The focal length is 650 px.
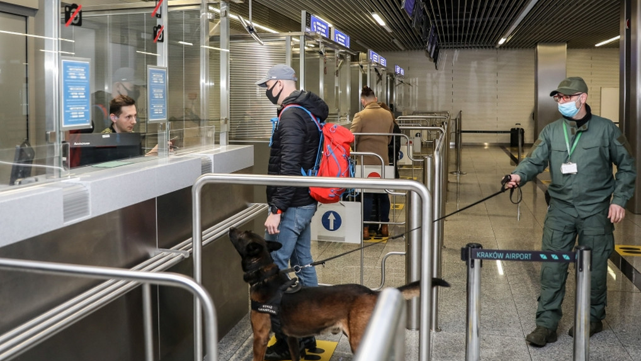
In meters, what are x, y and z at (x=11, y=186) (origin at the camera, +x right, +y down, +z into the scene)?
(-1.23, 0.02, 2.58)

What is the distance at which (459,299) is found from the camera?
16.8 feet

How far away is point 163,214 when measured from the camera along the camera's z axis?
348 cm

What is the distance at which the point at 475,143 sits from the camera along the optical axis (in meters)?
23.1

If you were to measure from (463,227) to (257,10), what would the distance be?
6.69 metres

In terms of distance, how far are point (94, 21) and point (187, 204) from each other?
1167mm

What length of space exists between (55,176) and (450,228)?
5.91 meters

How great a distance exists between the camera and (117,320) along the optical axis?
2.97 m

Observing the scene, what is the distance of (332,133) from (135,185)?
1.36 m

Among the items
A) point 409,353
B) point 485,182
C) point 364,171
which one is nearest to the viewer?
point 409,353

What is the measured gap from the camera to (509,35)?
1831 cm

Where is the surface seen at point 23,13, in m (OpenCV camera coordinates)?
(-1.62, -0.91, 3.54)

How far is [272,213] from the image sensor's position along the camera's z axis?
12.3ft

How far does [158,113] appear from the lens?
3981 millimetres

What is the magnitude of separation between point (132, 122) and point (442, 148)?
10.4 ft

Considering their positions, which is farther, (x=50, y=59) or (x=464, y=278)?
(x=464, y=278)

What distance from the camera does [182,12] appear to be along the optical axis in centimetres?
429

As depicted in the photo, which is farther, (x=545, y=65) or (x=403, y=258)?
(x=545, y=65)

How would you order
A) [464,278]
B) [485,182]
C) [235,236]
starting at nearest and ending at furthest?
1. [235,236]
2. [464,278]
3. [485,182]

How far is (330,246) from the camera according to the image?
22.6 ft

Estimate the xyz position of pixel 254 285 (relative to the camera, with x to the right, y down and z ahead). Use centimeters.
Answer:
(-34, 54, 333)

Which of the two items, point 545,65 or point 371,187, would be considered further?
point 545,65

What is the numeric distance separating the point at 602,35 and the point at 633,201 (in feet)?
35.5
